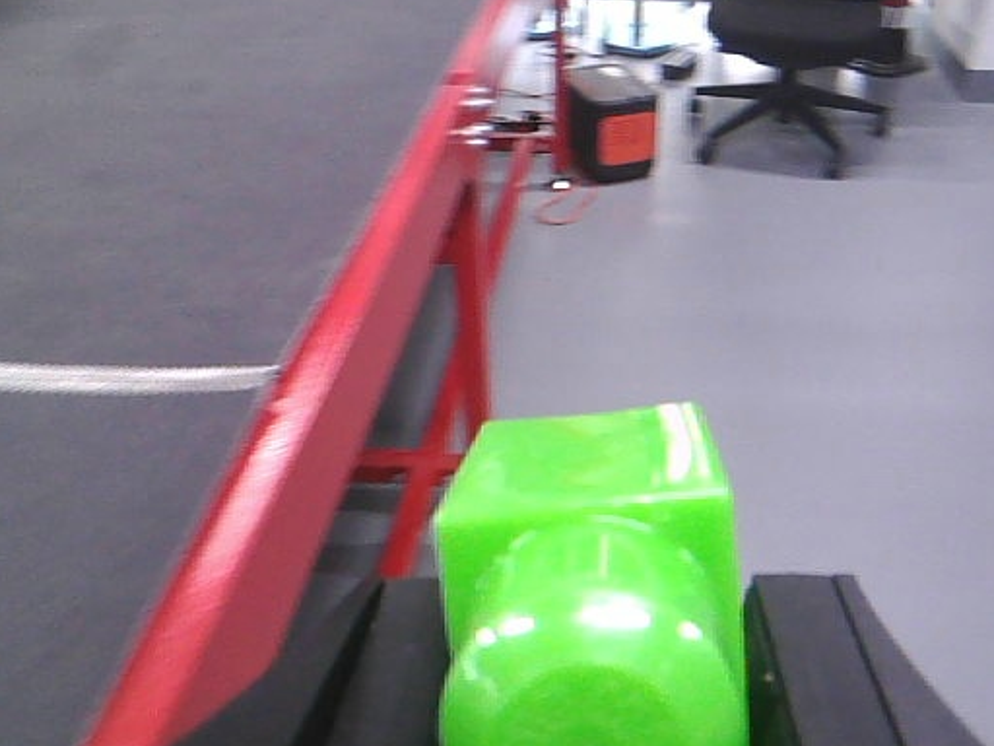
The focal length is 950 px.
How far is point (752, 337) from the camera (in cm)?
215.5
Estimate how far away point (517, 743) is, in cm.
8.7
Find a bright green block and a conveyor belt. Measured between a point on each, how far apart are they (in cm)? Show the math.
Bright green block: at (595, 702), depth ≈ 8.6 cm
Conveyor belt: at (206, 113), depth ≈ 109.5 cm
Gap across the image ≈ 53.5 cm
Depth gap = 109.5 − 8.6 = 100.9 cm
Distance = √(gap across the image² + depth gap²) = √(53.5² + 100.9²) = 114.2 cm
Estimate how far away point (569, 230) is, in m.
2.589
